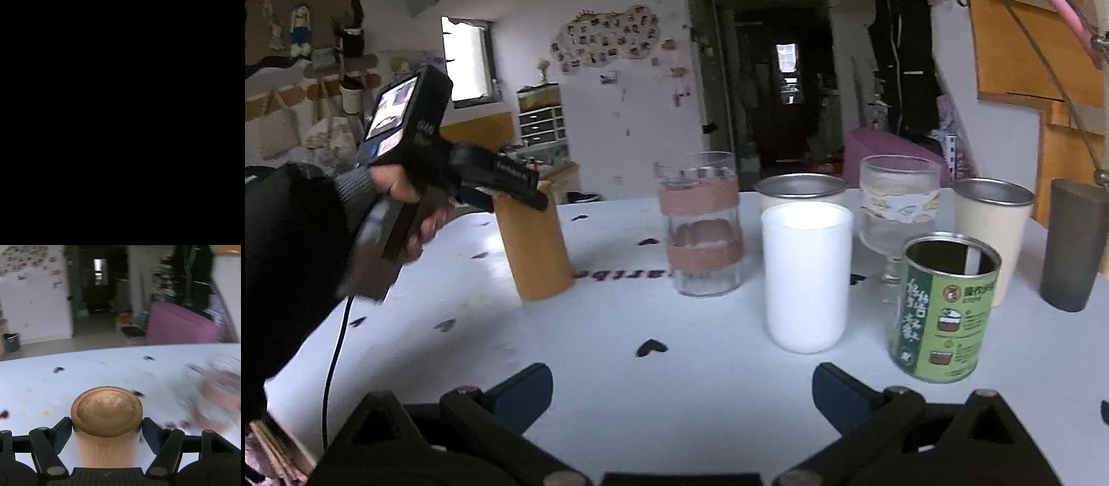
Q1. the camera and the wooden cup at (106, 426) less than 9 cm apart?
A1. No

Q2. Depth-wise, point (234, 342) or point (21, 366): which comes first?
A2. Point (21, 366)

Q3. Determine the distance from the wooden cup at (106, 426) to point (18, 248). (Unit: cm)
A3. 296.8 cm

